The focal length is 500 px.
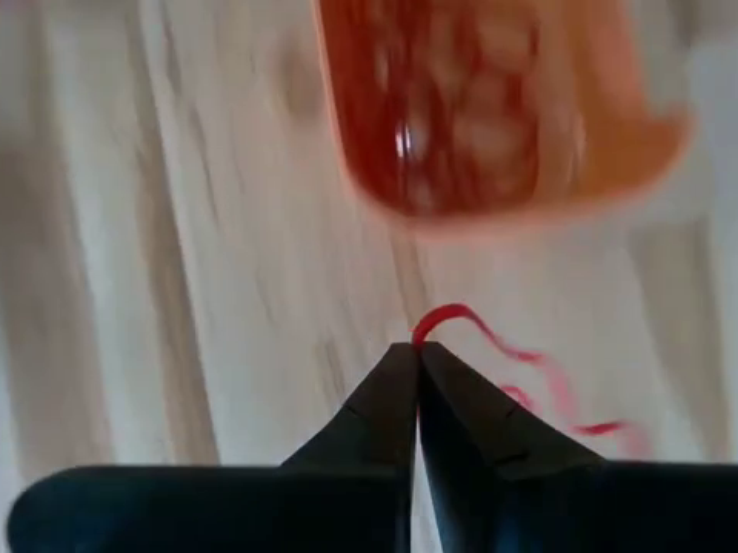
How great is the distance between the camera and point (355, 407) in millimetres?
73

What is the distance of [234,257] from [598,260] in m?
0.149

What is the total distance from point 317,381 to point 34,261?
136 mm

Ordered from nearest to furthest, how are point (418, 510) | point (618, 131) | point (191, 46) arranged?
point (618, 131)
point (418, 510)
point (191, 46)

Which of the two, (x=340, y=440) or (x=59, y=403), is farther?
(x=59, y=403)

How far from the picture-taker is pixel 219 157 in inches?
8.45

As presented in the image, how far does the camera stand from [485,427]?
0.067 m

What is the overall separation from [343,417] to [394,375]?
0.060 ft

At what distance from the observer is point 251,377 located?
20.7 cm

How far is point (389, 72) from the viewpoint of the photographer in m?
0.205

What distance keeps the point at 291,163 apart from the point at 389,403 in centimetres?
15.6

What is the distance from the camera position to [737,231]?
194mm

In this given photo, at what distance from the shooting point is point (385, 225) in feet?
0.676

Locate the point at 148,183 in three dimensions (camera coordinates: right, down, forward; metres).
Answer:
(-0.096, -0.040, 0.217)

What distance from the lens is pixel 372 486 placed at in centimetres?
3.5

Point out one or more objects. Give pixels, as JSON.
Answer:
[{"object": "red rubber band", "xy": [449, 312]}]

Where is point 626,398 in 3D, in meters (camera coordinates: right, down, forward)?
(0.101, 0.048, 0.193)

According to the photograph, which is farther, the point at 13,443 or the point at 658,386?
the point at 13,443
